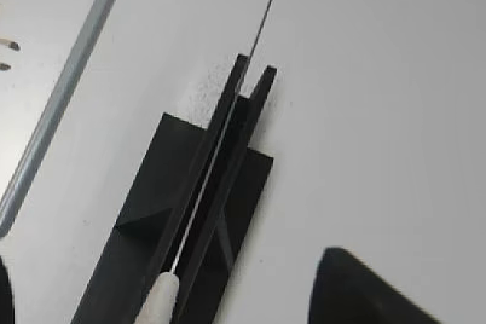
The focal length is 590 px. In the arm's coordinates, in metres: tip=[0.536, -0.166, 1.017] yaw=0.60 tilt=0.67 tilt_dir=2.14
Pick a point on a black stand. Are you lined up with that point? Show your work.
Black stand: pixel (140, 249)
Going straight down, the gripper lands at: (154, 310)
Gap right in the image ≈ -0.005 m
Gap up in the image ≈ 0.039 m
Image right, in the arm's axes = (cos(yaw), sin(yaw)) = (cos(0.60), sin(0.60)) = (0.825, 0.565)
Image up, in the arm's axes = (-sin(yaw), cos(yaw)) = (-0.565, 0.825)
Move = gap right × image right + gap up × image up = -0.005 × (0.825, 0.565) + 0.039 × (-0.565, 0.825) = (-0.026, 0.029) m
New position = tip + move = (0.536, -0.166) + (-0.026, 0.029) = (0.510, -0.137) m
Distance to move = √((-0.026)² + 0.029²) = 0.039 m
Lined up (within 0.02 m)? 0.039 ≥ 0.02, so no
